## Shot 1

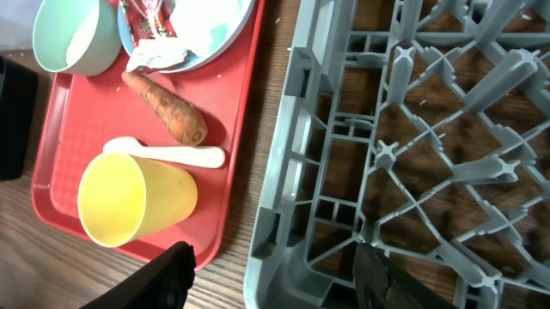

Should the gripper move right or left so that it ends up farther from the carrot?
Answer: right
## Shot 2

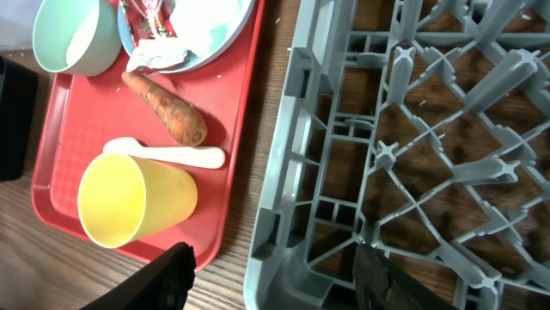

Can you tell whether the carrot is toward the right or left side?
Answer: left
